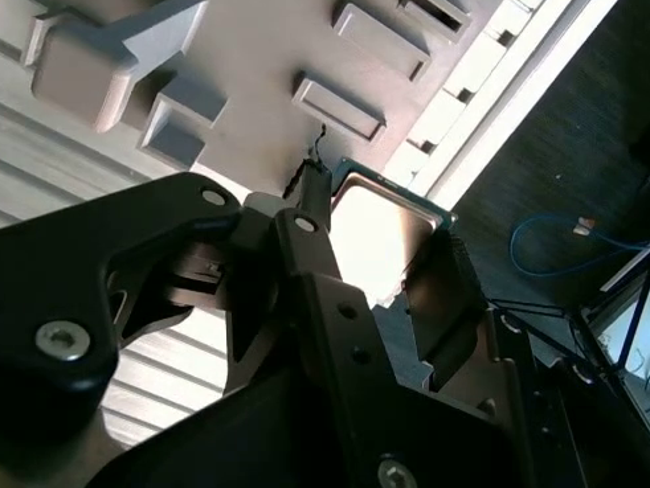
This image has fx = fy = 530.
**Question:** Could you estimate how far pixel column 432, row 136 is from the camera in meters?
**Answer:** 0.34 m.

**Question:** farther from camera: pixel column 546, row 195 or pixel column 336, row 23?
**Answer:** Pixel column 546, row 195.

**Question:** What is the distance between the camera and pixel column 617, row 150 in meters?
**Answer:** 1.22 m.

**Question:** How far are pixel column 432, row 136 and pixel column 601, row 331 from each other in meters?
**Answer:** 1.19 m.

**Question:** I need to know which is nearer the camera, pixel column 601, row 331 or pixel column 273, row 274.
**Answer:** Pixel column 273, row 274.

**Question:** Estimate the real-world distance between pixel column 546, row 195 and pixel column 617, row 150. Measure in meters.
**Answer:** 0.19 m.

